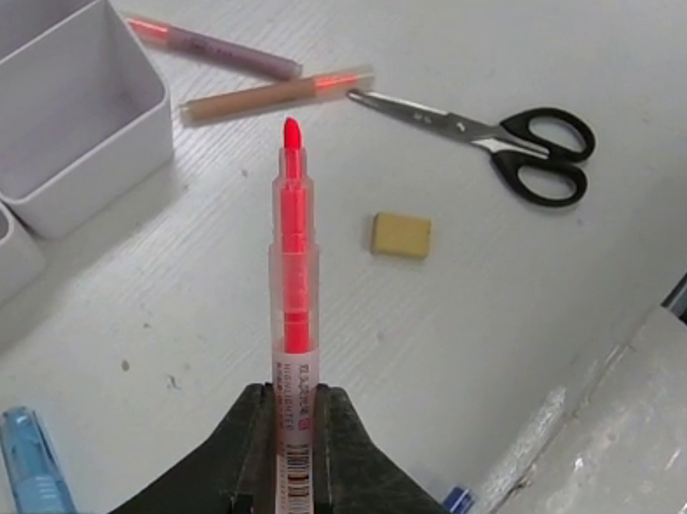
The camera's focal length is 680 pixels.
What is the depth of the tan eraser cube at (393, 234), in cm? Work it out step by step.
Actual size: about 3.3 cm
Opposite edges: (374, 232), (429, 239)
Apparent size = sqrt((429 - 374)^2 + (239 - 232)^2) = 55 px
Depth = focal length * actual size / apparent size = 680 * 3.3 / 55 = 40.8 cm
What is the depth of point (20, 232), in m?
0.312
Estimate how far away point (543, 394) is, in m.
0.406
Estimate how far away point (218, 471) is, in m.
0.095
